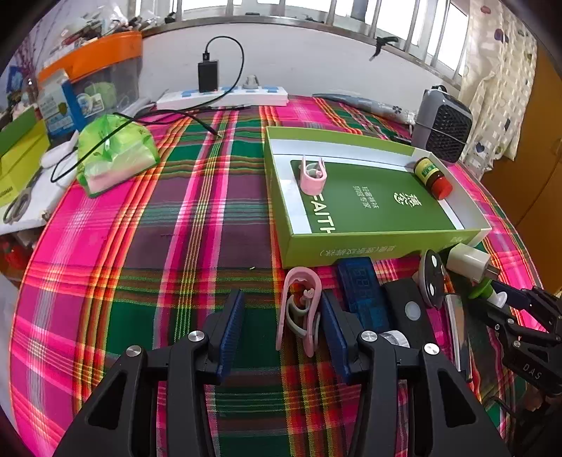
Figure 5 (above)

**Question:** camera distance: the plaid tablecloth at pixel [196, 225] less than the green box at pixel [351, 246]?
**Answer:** No.

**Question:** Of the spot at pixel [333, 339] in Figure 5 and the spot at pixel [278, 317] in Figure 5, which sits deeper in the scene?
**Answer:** The more distant is the spot at pixel [278, 317] in Figure 5.

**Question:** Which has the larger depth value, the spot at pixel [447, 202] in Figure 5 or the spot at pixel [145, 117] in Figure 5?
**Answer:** The spot at pixel [145, 117] in Figure 5 is the farther one.

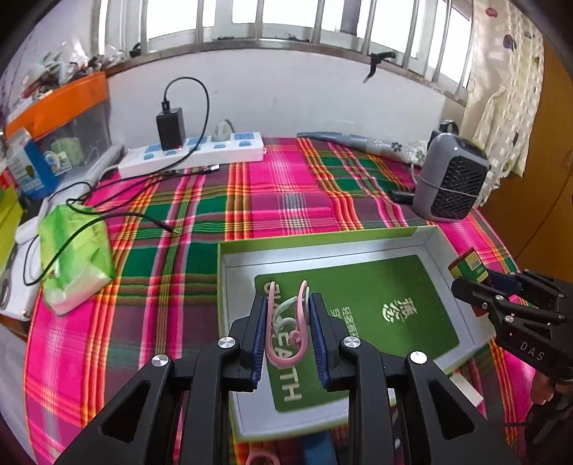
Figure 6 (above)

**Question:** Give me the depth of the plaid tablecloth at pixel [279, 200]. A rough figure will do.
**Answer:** Roughly 26 cm.

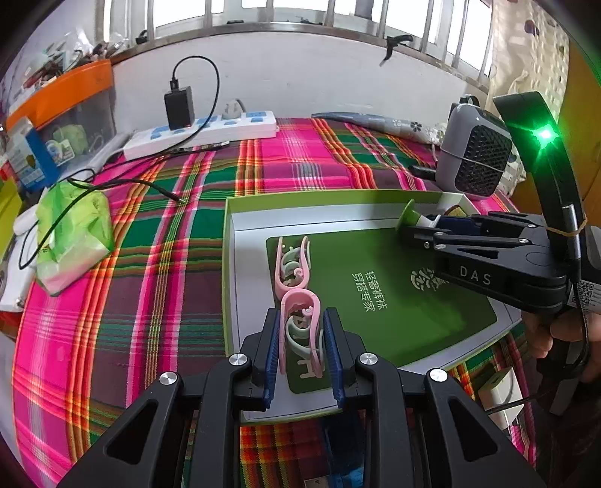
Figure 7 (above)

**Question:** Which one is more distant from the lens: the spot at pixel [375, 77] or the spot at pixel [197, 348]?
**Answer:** The spot at pixel [375, 77].

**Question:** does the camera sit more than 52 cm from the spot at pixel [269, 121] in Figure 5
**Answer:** No.

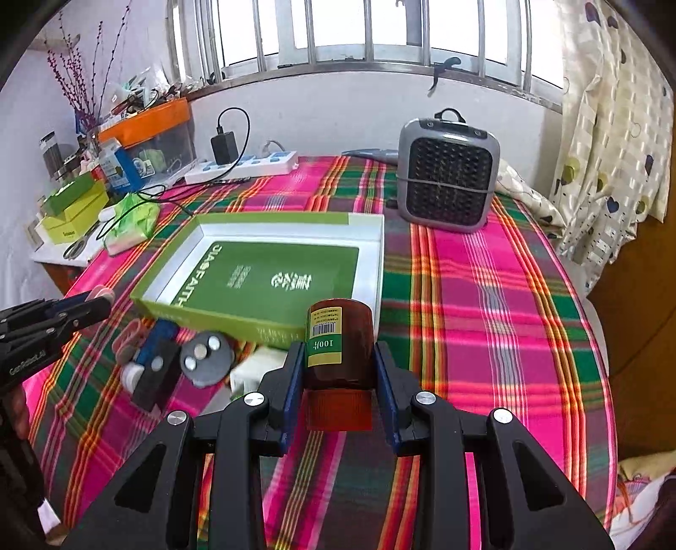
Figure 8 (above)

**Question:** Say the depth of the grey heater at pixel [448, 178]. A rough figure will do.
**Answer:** Around 25 cm.

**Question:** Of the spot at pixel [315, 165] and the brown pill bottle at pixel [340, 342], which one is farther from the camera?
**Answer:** The spot at pixel [315, 165] is more distant.

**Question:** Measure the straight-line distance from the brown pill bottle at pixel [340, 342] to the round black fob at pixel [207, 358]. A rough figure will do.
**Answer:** My estimate is 13 cm.

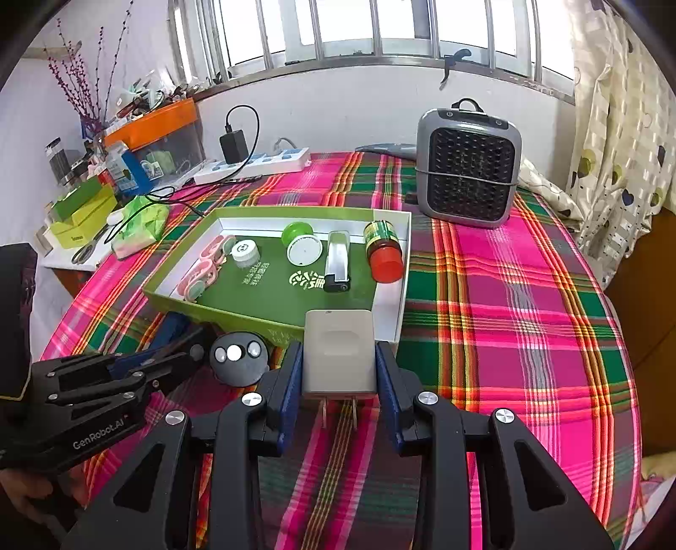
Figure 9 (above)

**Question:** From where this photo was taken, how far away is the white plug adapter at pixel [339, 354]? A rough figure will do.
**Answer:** It's 11 cm away.

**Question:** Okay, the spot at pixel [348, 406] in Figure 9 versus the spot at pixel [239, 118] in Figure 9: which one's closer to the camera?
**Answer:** The closer one is the spot at pixel [348, 406] in Figure 9.

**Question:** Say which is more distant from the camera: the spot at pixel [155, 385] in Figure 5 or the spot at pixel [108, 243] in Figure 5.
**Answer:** The spot at pixel [108, 243] in Figure 5 is farther.

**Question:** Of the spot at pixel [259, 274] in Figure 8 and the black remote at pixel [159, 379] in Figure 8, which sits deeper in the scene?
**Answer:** I'd go with the spot at pixel [259, 274] in Figure 8.

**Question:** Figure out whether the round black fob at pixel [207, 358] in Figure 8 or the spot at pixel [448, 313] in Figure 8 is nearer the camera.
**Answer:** the round black fob at pixel [207, 358] in Figure 8

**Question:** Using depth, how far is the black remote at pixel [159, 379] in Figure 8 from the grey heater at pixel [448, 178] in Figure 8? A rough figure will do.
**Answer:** ~33 cm

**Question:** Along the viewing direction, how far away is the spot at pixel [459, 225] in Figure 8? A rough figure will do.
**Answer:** I'd say 28 cm.

